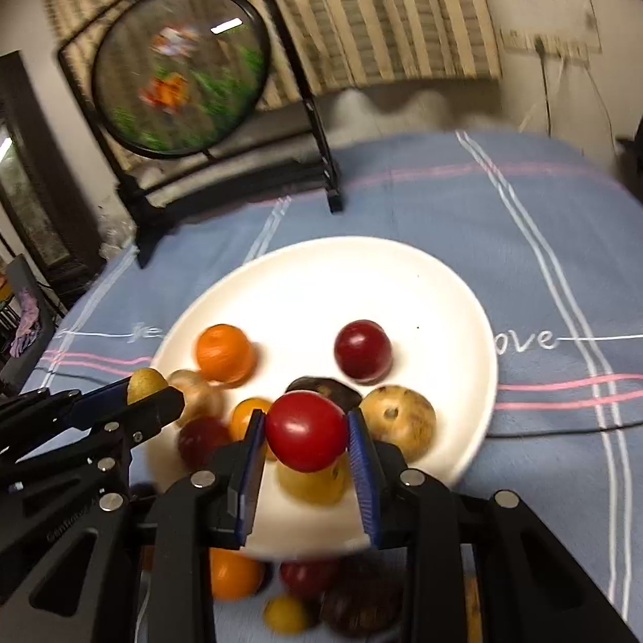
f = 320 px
Q: Compare the depth of the black stand at (286, 176) and the white plate; which is closer to the camera?
A: The white plate
Q: How wide does the hand have to open to take the red fruit at (306, 428)?
A: 30 millimeters
Q: In this picture, how far from the camera is the red fruit at (306, 428)?
A: 106 millimeters
Q: How far into the scene is the red tomato at (306, 578), counting from the camera?
A: 124 millimeters
